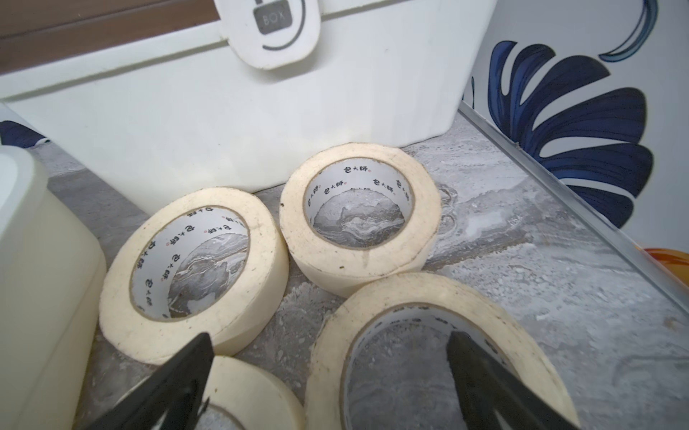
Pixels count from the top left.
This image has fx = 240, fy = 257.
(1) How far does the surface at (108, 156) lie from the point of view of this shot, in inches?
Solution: 6.5 in
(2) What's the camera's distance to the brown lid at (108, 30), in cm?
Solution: 12.1 cm
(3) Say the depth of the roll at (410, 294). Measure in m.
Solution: 0.131 m
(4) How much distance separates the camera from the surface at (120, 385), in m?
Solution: 0.154 m
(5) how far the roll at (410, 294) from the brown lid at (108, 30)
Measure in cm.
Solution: 20.1 cm
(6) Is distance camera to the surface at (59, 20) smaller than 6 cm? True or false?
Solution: False
